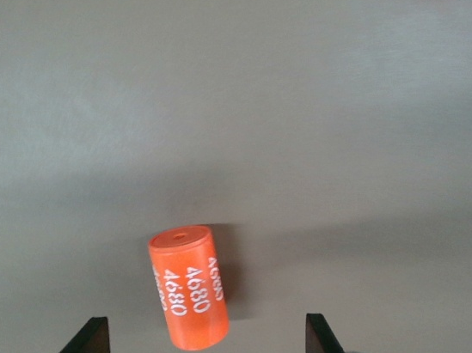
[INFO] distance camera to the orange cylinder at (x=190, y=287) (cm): 22.3
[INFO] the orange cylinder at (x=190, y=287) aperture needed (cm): 4.4
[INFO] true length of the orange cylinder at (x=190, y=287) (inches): 3.5
